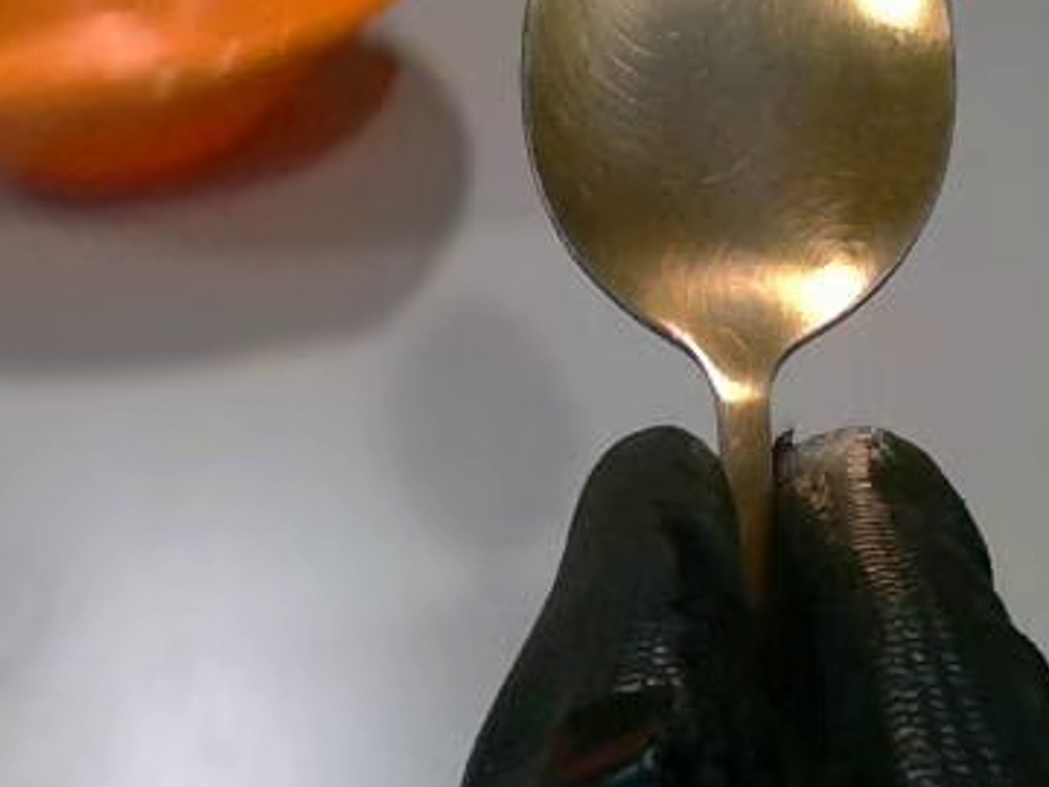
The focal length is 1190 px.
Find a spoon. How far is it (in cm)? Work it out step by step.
Position in the image: (735, 10)
Edges: (526, 55), (922, 225)
Size in the image = √((922 - 526)² + (225 - 55)²) = 431 px
Real size ≈ 4.2 cm
Distance from the camera = focal length · real size / size in the image = 1190 · 4.2 / 431 = 11.6 cm
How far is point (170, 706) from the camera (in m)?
0.20
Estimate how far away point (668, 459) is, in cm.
9.1
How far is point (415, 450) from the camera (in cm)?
24.8
